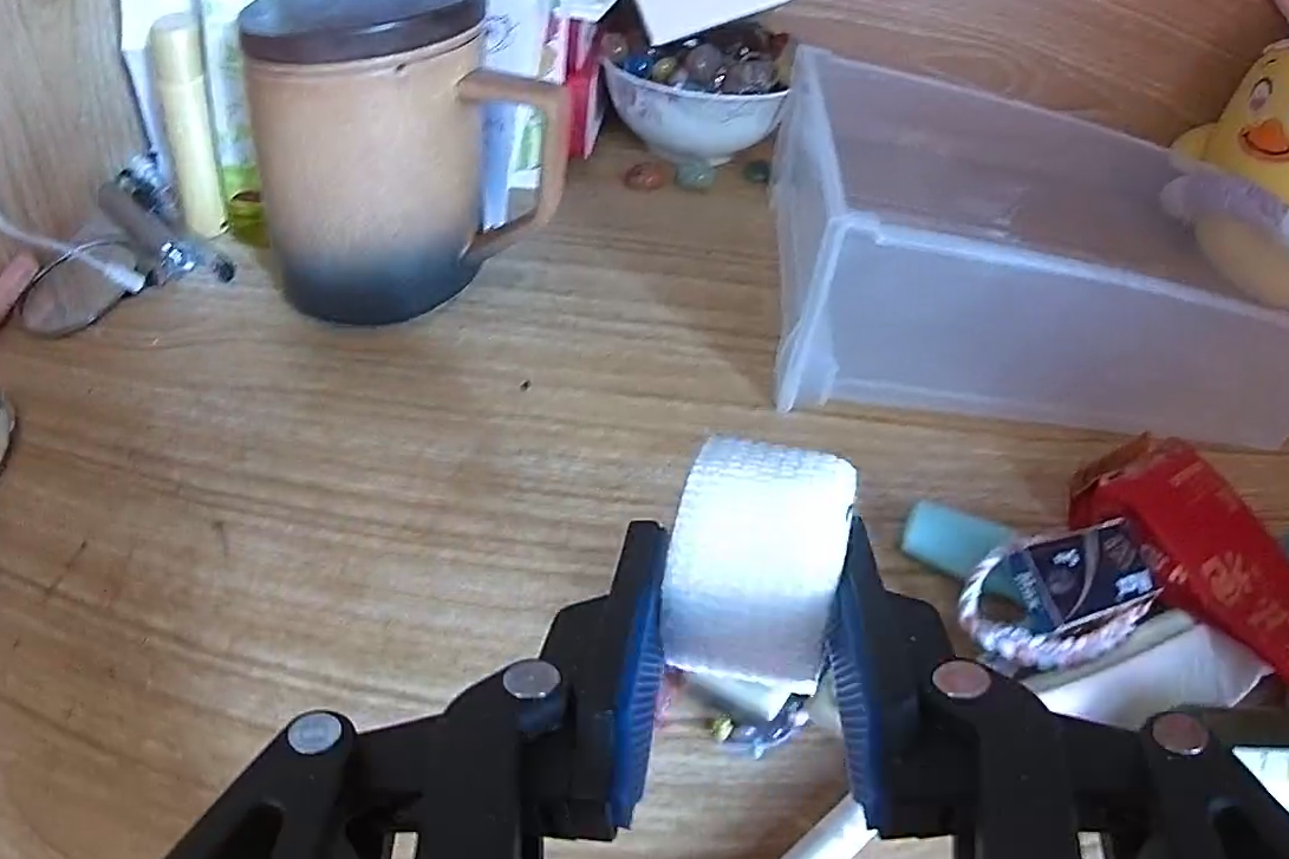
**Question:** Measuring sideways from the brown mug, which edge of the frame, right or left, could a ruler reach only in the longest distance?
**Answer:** right

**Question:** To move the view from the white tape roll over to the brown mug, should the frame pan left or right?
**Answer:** left

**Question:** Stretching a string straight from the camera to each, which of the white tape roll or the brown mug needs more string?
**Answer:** the brown mug

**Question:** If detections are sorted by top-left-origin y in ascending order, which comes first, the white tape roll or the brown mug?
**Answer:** the brown mug

